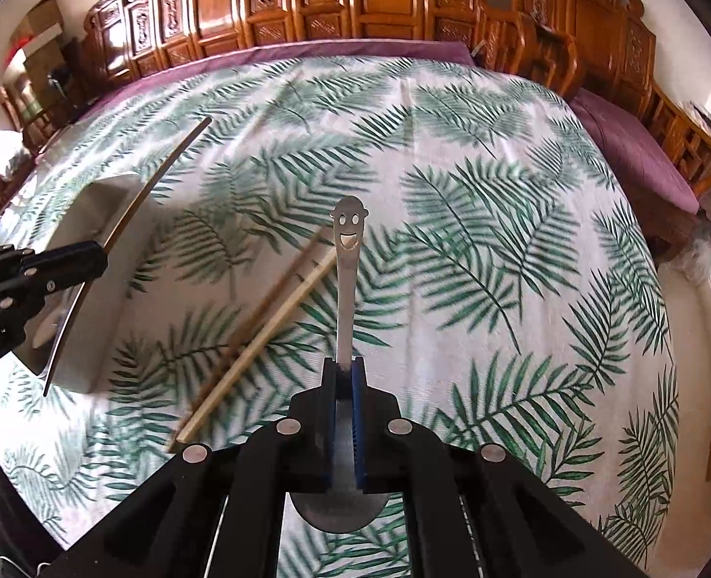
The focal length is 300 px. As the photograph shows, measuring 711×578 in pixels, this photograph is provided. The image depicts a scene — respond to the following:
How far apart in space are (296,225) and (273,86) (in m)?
0.31

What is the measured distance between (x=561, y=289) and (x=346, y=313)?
18.4 cm

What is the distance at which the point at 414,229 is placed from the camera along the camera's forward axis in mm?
231

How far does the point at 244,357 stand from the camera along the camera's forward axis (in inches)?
7.21

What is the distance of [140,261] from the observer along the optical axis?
228 mm

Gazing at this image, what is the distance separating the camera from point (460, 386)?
0.17m

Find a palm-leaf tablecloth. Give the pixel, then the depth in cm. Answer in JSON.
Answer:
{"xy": [490, 209], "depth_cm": 24.0}

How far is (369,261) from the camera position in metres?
0.22

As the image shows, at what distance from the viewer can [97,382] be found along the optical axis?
173mm

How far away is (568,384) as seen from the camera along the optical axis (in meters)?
0.17

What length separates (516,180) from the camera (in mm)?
260

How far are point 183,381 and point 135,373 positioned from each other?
50 mm

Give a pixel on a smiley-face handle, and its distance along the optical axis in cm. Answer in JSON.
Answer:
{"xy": [348, 238], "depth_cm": 14.9}

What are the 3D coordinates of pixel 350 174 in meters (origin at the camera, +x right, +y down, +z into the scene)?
(-0.004, -0.105, 0.263)

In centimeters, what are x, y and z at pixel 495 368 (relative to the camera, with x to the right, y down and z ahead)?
(9.2, 5.1, 17.7)

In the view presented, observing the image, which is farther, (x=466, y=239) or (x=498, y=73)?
(x=498, y=73)

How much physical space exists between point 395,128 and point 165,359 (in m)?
0.32

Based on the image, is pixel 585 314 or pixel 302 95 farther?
pixel 302 95

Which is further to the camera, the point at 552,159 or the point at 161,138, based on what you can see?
the point at 161,138
